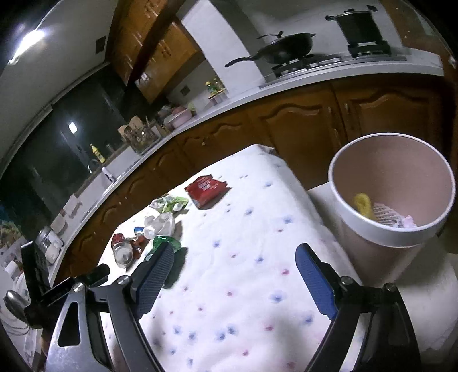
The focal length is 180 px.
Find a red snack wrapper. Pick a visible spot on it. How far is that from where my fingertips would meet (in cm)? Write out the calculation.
Where the fingertips would meet: at (234, 245), depth ≈ 12.9 cm
Red snack wrapper: at (204, 189), depth ≈ 37.0 cm
Ahead = object depth - fingertip depth = 37.0 - 12.9 = 24.1 cm
Right of the fingertips ≈ -6.1 cm
Down from the fingertips ≈ -5.2 cm
Total distance = √(ahead² + right² + down²) = √(24.1² + (-6.1)² + (-5.2)²) = 25.4 cm
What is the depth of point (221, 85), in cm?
134.1
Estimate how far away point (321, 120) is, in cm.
59.6
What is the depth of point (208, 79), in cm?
139.8
